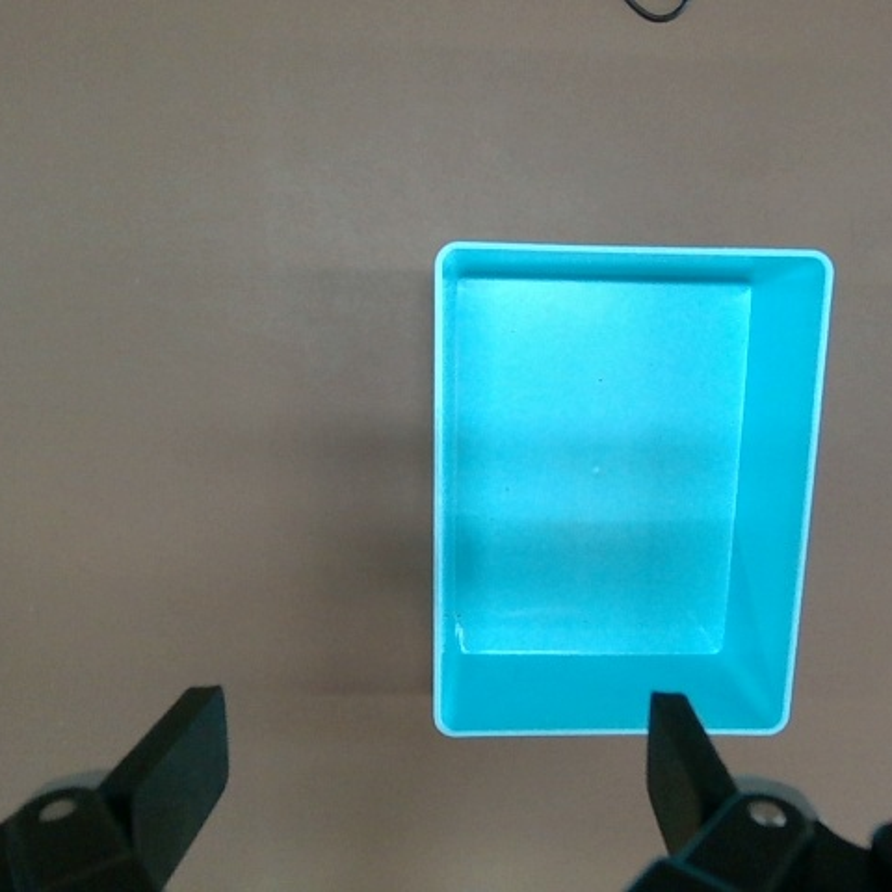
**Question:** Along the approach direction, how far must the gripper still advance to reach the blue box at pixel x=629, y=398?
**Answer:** About 38.9 cm

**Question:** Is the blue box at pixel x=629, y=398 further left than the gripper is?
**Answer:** No

